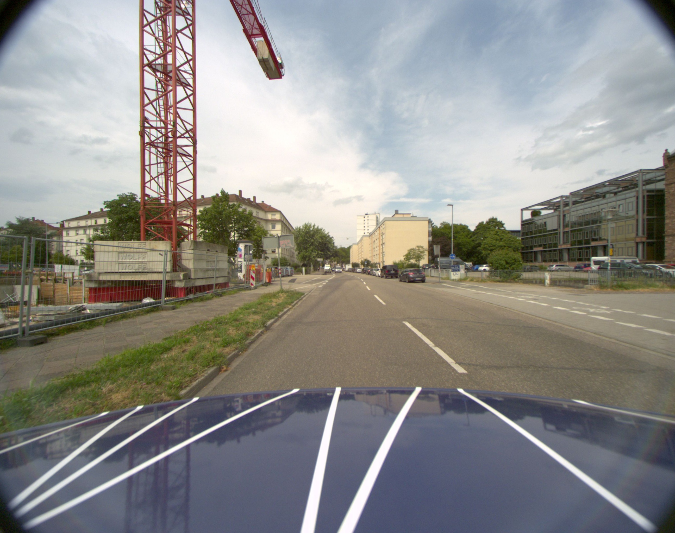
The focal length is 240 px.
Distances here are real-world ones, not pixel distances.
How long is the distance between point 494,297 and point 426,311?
5.98 meters

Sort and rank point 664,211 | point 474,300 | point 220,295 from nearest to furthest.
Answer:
point 474,300, point 220,295, point 664,211

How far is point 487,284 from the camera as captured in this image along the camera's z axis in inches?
772

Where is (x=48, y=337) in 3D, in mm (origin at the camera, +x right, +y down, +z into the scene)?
(-6091, 1438, 4965)

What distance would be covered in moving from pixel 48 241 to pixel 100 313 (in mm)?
99088

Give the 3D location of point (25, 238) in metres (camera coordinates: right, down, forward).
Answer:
(-100.77, -9.87, 76.19)

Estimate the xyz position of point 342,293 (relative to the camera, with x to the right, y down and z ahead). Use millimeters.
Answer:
(193, 1451, 14167)

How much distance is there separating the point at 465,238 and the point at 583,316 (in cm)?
6693

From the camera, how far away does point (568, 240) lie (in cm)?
5238

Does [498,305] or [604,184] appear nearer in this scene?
[498,305]

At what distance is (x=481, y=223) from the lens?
70.8 metres

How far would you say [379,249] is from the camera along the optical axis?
79.8 metres

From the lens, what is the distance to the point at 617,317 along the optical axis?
7.19m

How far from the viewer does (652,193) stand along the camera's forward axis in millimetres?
38518

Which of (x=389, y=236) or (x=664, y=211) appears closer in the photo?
(x=664, y=211)

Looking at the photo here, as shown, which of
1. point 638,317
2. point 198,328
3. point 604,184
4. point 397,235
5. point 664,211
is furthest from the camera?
point 397,235

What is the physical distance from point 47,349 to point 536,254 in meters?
79.8

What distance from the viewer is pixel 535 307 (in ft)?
28.0

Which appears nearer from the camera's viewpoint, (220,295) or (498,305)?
(498,305)

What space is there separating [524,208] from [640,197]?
26188 mm

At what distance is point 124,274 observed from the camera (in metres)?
12.5

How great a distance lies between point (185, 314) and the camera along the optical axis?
7836mm

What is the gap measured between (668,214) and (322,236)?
54844 millimetres
